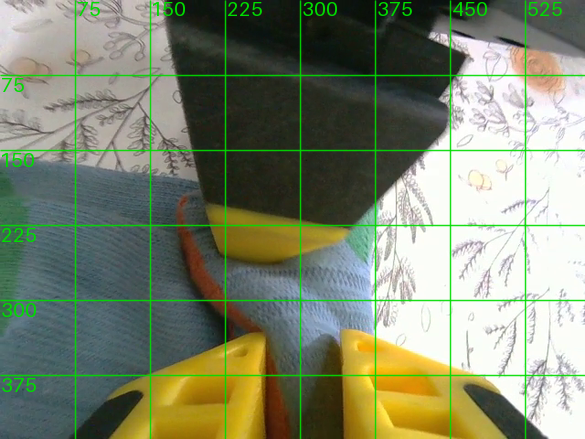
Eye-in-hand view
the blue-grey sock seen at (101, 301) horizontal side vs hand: Left.
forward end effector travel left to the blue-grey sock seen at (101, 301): 0.7 inches.
